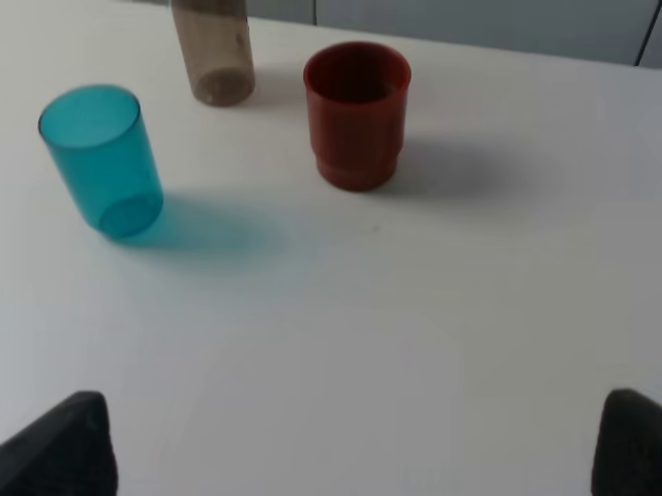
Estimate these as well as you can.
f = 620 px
Knock the red cup at column 357, row 115 into the teal cup at column 101, row 159: which way does the teal cup at column 101, row 159 go on camera, left or right?
[A] right
[B] left
Answer:
B
In the image, which direction should the teal cup at column 101, row 159 be nudged to increase its distance from the red cup at column 357, row 115, left or right?
[A] right
[B] left
Answer:
B
